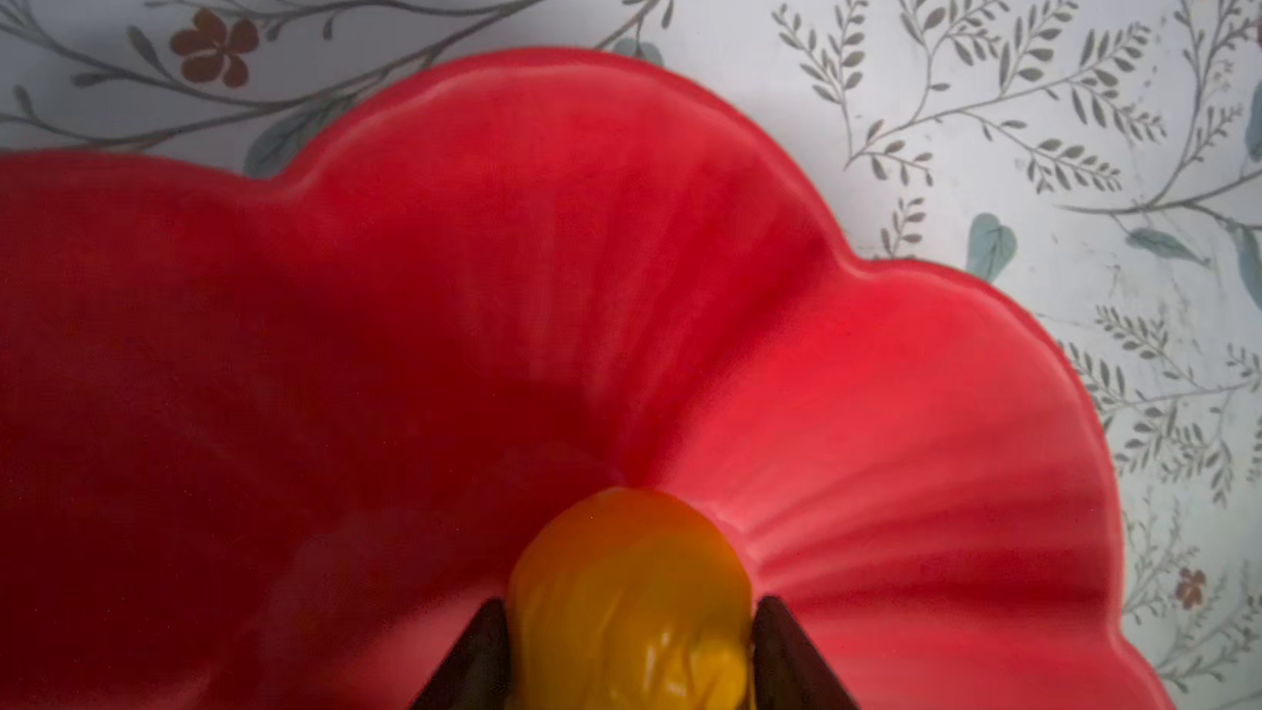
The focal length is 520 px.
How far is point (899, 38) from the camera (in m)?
0.15
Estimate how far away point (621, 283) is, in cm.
9.4
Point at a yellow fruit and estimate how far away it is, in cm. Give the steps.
Location: (631, 589)
Edges: (511, 642), (749, 640)
Span in the image = √((749 - 511)² + (642 - 640)²) = 238 px
True span ≈ 3.8 cm
Depth = focal length · true span / span in the image = 520 · 3.8 / 238 = 8.3 cm
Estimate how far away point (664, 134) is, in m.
0.08
